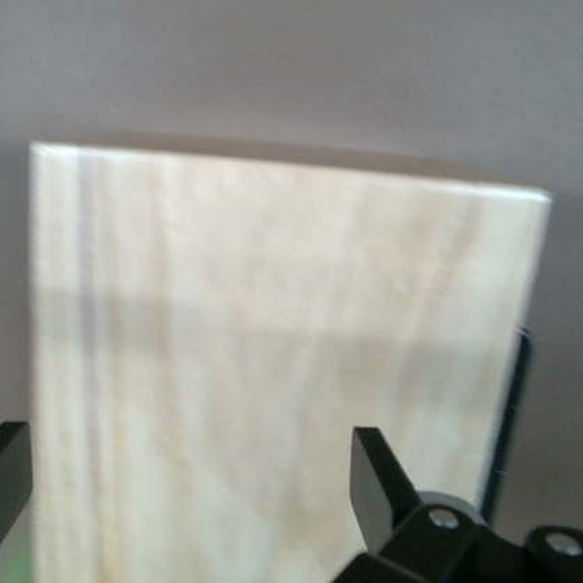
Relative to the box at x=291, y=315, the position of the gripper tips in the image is lower.
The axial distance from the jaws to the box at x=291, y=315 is 12.6 centimeters.
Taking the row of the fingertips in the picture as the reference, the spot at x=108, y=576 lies below it.
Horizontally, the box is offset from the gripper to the right.
